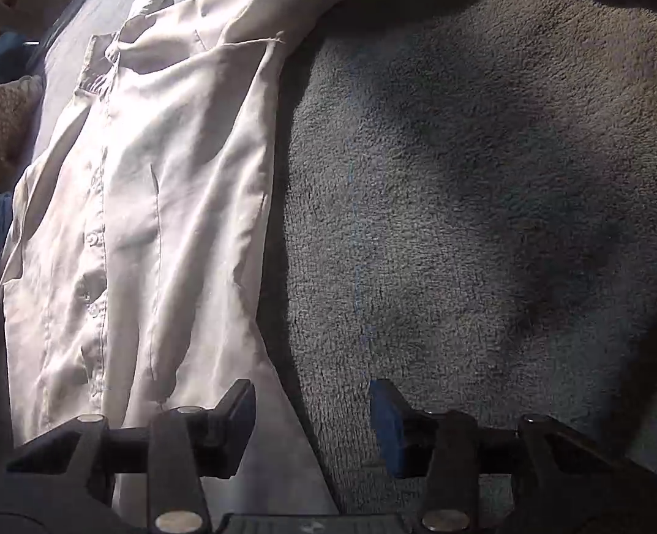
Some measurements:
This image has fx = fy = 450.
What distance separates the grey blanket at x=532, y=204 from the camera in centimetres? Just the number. 16.5
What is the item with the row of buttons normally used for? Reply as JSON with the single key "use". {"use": "wearing as clothing"}
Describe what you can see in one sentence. A pale, buttoned garment lies on a fuzzy grey surface in patches of sunlight and shadow, with the two dark jaws of my gripper at the bottom of the view.
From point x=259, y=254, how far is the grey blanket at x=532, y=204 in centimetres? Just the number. 13.8
